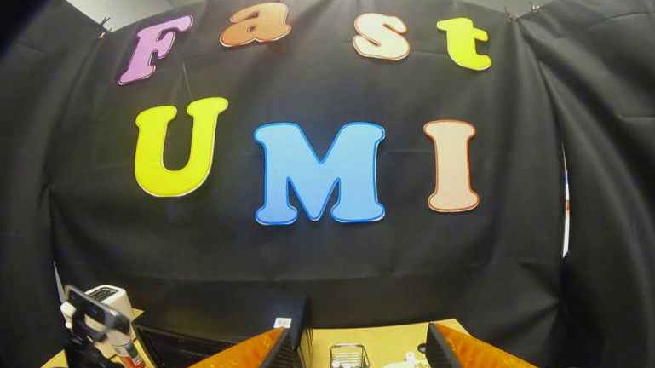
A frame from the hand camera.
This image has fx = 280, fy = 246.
What is the depth value of the surface at (352,228)? (Unit: cm) approximately 71.7cm
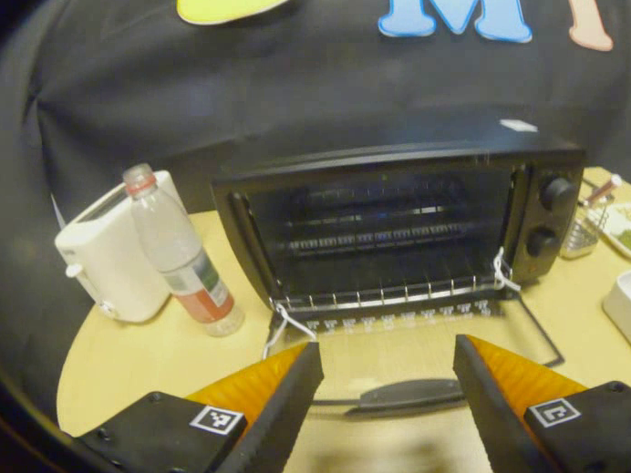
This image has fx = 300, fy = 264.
What is the depth value of the desk at (160,356)? (Unit: cm) approximately 31.6cm
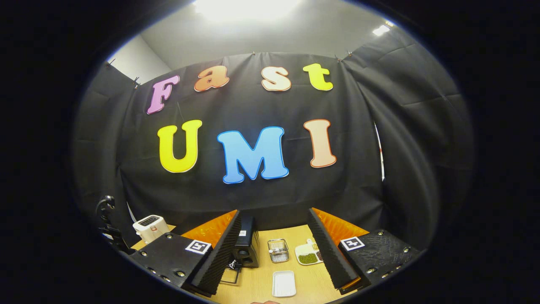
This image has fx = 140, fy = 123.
What is the depth value of the oven at (247,247)? (Unit: cm) approximately 32.4cm
